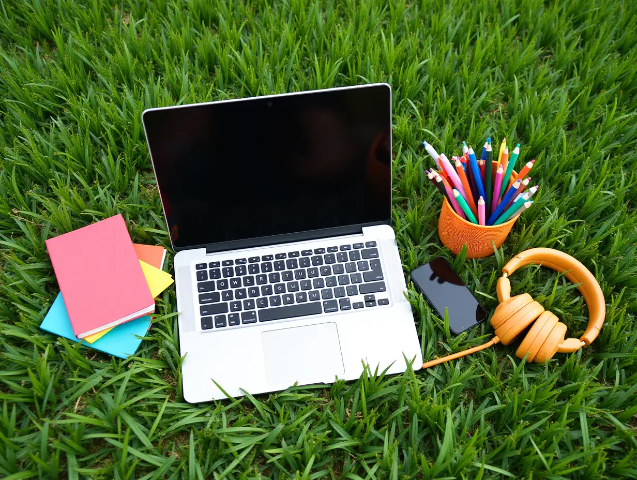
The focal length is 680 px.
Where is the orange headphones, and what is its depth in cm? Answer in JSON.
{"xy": [535, 313], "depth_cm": 89.1}
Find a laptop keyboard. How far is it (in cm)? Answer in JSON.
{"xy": [290, 285], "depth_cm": 94.5}
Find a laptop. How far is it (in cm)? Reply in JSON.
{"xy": [282, 239], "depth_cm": 97.8}
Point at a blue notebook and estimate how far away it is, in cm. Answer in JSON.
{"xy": [107, 342], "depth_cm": 91.7}
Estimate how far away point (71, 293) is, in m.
0.928
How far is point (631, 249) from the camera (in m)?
0.983
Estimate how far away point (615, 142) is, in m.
1.107
